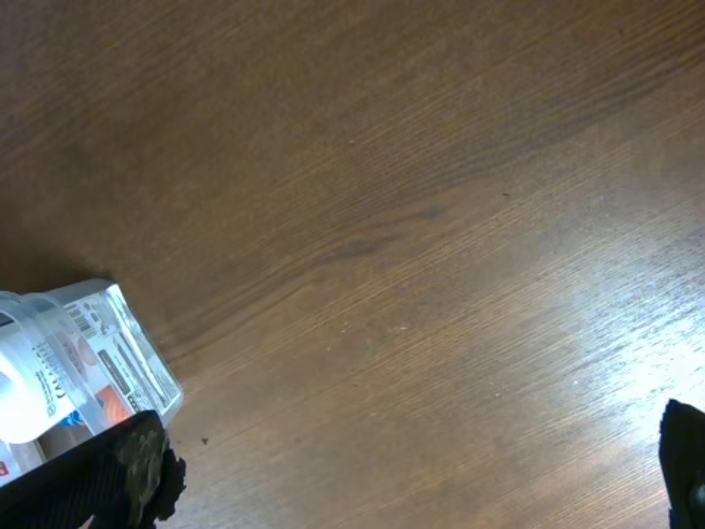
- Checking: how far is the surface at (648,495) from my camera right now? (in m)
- 0.352 m
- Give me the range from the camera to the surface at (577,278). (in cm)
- 32.6 cm
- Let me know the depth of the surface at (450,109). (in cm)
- 31.2 cm
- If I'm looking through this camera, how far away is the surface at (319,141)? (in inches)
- 12.7 in
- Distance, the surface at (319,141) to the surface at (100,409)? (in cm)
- 20.6 cm
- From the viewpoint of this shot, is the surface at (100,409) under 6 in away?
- Nope
